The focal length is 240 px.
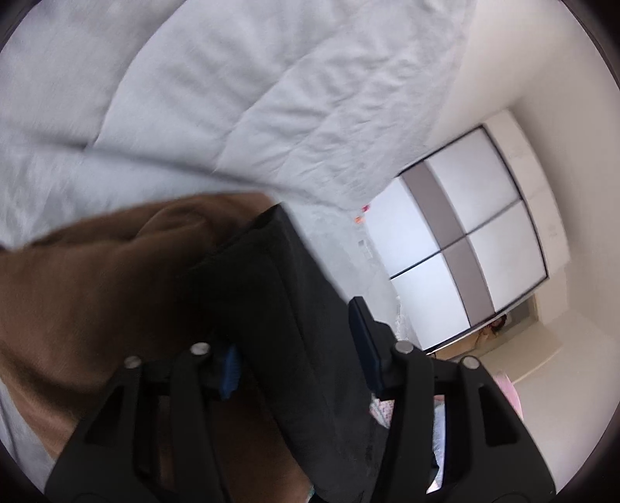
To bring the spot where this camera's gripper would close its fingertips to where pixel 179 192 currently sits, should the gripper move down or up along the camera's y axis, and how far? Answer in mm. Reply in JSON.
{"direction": "up", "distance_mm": 94}

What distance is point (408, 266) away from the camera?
2.129m

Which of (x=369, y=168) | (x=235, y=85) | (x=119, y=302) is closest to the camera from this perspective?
(x=119, y=302)

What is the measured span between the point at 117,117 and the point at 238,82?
12.3cm

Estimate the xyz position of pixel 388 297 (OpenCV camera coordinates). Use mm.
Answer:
(433, 258, 1093)

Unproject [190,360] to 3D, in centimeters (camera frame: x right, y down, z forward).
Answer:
(-3.8, 4.0, 6.9)

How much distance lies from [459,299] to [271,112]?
2.383m

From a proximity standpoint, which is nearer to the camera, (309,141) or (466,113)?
(309,141)

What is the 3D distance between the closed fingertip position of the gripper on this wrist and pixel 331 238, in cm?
61.3

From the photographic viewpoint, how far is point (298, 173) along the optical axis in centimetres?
46.5

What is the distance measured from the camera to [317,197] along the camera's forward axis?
688mm

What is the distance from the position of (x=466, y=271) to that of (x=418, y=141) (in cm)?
158.3

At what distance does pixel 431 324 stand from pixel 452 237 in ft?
2.865

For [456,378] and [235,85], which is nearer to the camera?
[456,378]

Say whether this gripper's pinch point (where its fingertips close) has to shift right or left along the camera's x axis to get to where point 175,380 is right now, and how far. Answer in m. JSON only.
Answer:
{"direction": "left", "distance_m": 0.039}

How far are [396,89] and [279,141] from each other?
0.307 meters

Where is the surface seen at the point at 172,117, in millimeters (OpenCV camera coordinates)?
(-120, -120, 175)

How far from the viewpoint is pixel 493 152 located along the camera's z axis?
1692 mm

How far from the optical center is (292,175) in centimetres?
45.4

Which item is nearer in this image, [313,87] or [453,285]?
[313,87]

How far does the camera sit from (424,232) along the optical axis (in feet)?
6.767

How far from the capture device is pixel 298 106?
0.941ft

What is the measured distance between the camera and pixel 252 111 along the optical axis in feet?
0.798

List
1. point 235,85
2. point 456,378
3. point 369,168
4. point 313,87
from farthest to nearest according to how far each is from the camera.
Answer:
point 369,168 > point 313,87 > point 235,85 > point 456,378

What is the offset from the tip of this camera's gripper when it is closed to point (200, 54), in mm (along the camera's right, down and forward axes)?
(-84, -195, 7)

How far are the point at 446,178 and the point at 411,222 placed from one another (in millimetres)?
588

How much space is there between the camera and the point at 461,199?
6.219 ft
